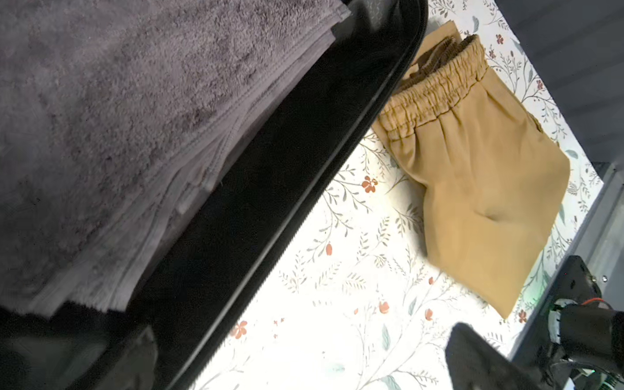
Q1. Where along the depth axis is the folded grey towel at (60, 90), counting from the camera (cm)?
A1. 16.5 cm

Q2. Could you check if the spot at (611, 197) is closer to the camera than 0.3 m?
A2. No

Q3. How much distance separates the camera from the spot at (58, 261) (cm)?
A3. 16.0 cm

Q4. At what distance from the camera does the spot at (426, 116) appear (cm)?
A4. 30.5 cm

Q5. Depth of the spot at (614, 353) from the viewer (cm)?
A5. 33.9 cm

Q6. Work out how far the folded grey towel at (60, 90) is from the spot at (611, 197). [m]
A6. 0.734 m

